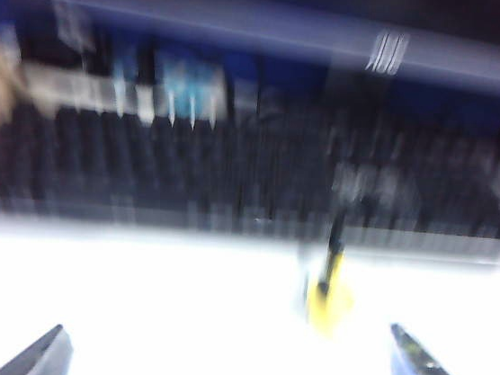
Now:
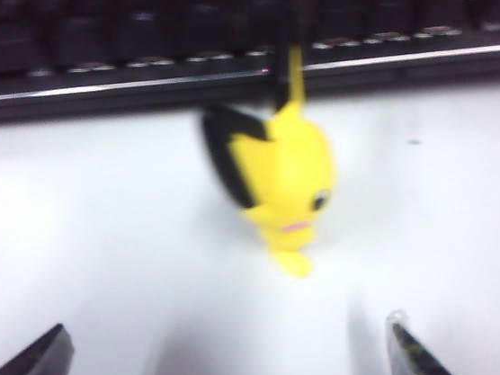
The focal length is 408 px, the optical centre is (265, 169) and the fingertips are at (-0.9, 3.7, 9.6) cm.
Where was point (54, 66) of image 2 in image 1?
[205, 211]
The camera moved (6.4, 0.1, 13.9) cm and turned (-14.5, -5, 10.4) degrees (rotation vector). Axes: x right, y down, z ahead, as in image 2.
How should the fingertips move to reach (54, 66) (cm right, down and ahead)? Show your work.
Same point in image 1: (205, 211)
Lens distortion: small
With the camera's turn undone = (205, 211) rotated by (14.5, 5, -10.4) degrees = (240, 115)
Disparity in x = 240 - 54 = 186 px
Pixels from centre = 240 - 265 = -25 px
Depth = (focal length · move right - pixels from centre · move ahead) / disparity = (408 · 6.4 - (-25) · 13.9) / 186 = (2611.2 - (-347.5)) / 186 = 2958.7 / 186 = 15.9 cm
Right of the camera = (x - centre x) · depth / focal length = (54 - 265) · 15.9 / 408 = -8.2 cm
Down from the camera = (y - centre y) · depth / focal length = (66 - 169) · 15.9 / 408 = -4.0 cm
Offset = (right, down, depth) - fingertips = (-8.2, -4.0, 15.9) - (-0.9, 3.7, 9.6) = (-7.3, -7.7, 6.3) cm
Between the fingers? no
